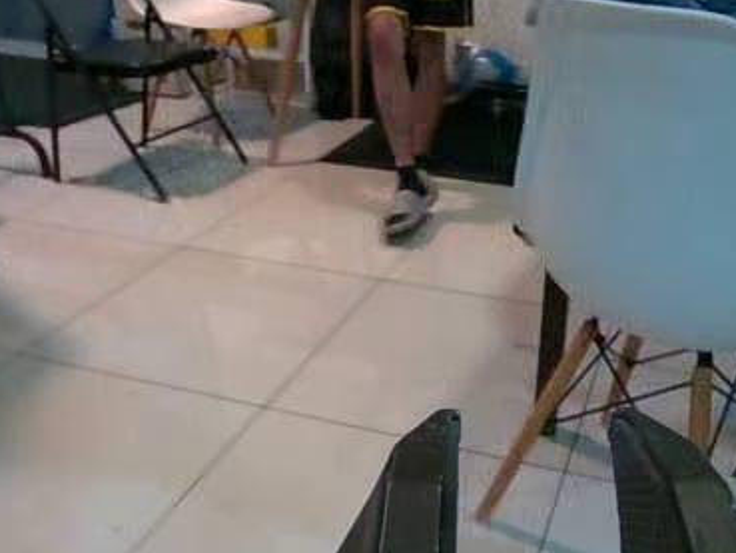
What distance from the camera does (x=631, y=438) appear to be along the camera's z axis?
4.19 inches

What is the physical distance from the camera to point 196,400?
137.1cm

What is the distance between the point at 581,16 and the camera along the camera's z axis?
29.67 inches

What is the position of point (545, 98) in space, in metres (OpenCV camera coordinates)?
(0.185, -0.183, 0.835)

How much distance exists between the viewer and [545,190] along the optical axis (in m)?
0.876

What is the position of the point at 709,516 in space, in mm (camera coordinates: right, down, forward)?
(34, 24, 76)

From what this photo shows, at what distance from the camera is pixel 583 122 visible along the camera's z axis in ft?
2.628

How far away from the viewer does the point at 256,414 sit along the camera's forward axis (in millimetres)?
1333

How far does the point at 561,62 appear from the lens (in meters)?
0.795

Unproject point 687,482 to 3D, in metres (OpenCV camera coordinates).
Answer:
(0.034, 0.022, 0.082)

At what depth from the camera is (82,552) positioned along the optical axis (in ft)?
3.580

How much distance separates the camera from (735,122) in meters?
0.694
